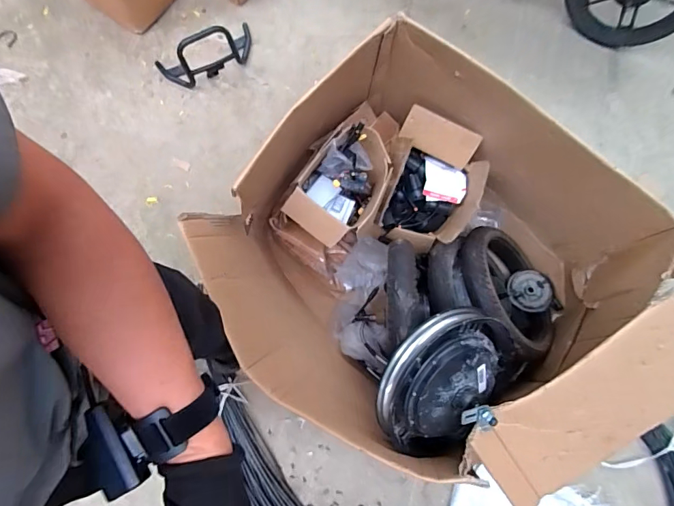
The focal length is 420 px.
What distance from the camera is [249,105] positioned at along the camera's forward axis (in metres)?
1.38

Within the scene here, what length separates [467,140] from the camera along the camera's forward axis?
42.13 inches

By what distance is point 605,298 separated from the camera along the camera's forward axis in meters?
0.95

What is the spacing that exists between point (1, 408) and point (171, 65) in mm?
1459

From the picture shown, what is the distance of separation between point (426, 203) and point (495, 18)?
0.77 metres

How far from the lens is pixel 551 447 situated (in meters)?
0.80

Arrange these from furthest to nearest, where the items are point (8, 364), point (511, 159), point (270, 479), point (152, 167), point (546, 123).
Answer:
point (152, 167) → point (270, 479) → point (511, 159) → point (546, 123) → point (8, 364)

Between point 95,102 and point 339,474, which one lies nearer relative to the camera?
point 339,474

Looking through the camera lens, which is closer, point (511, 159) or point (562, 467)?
point (562, 467)

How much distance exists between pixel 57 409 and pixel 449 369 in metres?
0.62

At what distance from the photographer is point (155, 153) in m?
1.37

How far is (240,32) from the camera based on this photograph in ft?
4.78

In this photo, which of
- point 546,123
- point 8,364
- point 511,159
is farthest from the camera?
point 511,159

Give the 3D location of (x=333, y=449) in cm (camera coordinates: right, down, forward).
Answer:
(-1.0, 55.9, 119.2)

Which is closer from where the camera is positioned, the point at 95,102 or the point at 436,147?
the point at 436,147

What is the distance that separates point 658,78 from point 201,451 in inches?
70.77

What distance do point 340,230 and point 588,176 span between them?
546 millimetres

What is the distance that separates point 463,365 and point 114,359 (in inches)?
25.17

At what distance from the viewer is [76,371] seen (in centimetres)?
35.0

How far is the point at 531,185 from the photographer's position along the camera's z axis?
42.16 inches

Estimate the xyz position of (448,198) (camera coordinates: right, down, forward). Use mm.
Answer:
(295, -143, 1107)

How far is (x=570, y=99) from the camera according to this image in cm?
142.7

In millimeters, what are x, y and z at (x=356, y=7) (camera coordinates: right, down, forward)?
(68, -848, 1449)
